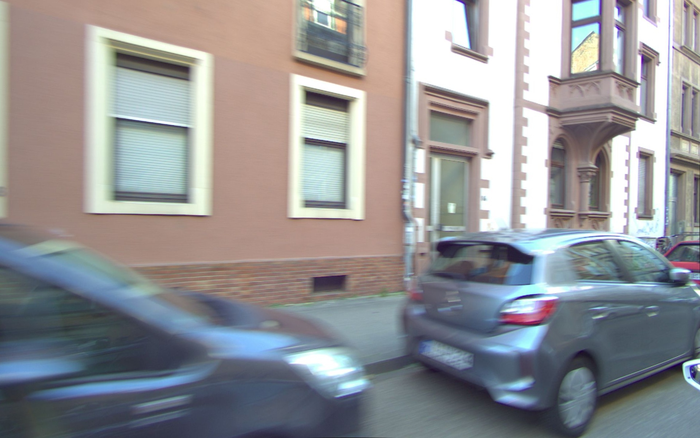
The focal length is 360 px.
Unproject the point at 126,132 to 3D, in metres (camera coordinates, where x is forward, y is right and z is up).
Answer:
(4.97, -3.13, 1.18)

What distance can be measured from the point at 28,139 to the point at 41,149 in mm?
150

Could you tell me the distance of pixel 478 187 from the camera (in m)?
8.28

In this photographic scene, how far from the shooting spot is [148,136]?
16.8ft

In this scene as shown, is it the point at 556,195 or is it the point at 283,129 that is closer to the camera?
the point at 283,129

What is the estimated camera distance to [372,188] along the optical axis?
264 inches

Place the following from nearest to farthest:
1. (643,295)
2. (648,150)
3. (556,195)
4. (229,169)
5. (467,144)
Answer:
1. (643,295)
2. (229,169)
3. (467,144)
4. (556,195)
5. (648,150)

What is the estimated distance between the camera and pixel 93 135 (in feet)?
14.8

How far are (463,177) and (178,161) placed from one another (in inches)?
236

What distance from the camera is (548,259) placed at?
2796 millimetres

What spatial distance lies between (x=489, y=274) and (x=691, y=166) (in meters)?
17.9

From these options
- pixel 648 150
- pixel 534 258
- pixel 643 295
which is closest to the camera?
pixel 534 258

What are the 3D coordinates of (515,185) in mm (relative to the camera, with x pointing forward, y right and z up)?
(8757, 3968, 837)

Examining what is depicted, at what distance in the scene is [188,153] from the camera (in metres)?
5.17

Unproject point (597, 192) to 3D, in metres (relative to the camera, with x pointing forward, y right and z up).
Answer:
(11.13, 7.58, 0.88)

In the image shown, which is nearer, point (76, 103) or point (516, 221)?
point (76, 103)

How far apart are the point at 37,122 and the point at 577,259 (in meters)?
6.12

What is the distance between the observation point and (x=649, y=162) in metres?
13.0

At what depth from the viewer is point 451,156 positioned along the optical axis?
319 inches

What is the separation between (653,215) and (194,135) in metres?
15.7

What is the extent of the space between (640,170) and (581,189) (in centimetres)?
512

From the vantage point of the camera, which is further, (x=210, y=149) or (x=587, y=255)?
(x=210, y=149)

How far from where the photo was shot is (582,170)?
32.8ft
